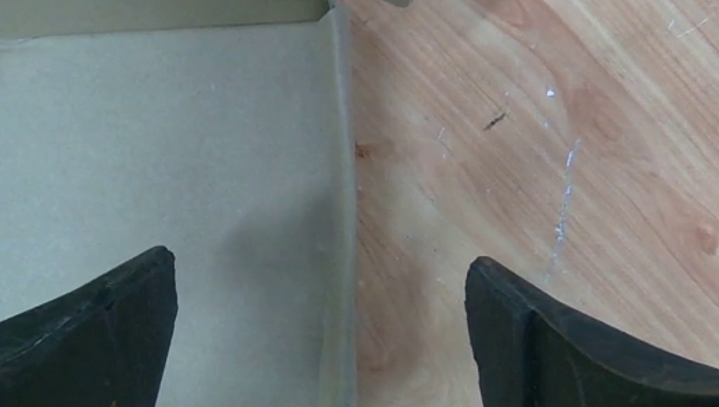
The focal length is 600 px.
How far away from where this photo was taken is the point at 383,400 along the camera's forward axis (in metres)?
0.19

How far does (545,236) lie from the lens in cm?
17.7

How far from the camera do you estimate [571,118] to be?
0.17 m

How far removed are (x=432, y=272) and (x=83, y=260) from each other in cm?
10.7

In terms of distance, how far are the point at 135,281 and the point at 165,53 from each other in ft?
0.25

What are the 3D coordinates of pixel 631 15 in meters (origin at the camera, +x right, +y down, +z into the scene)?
(0.075, -0.052, 0.164)

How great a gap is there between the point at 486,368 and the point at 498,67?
0.09 meters

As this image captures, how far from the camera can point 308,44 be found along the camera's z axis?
0.550ft

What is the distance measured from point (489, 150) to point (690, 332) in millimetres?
83

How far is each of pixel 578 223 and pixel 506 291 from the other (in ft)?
0.24

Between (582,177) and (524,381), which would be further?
(582,177)

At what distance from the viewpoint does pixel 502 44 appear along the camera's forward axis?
166 mm

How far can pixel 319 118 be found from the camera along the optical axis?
17.2cm

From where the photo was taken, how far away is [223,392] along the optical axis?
18.8 cm

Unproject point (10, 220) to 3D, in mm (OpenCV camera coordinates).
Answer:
(-108, 5, 179)

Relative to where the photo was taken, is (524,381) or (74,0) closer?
(524,381)

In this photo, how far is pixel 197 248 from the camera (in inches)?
7.06

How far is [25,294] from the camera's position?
18.3 centimetres

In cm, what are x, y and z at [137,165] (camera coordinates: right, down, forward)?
(-6.6, -1.1, 17.5)

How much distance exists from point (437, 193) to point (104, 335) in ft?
0.33
